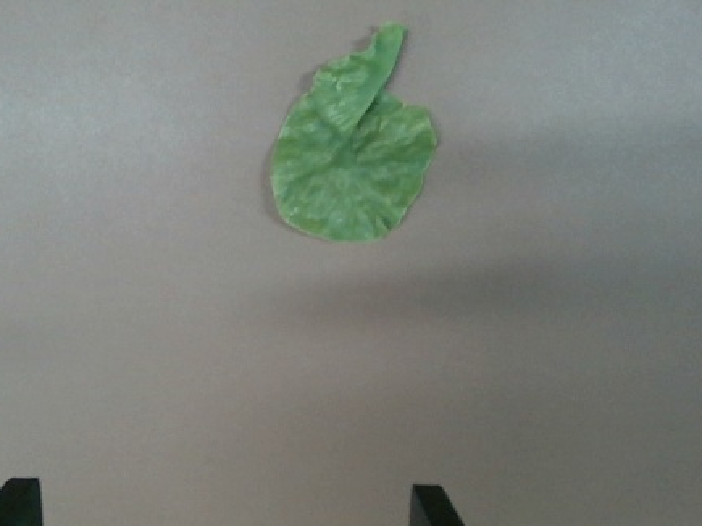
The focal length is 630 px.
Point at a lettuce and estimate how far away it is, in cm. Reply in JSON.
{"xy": [352, 162], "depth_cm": 42.7}
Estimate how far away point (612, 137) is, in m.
0.43
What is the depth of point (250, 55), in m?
0.42
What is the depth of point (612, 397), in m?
0.47
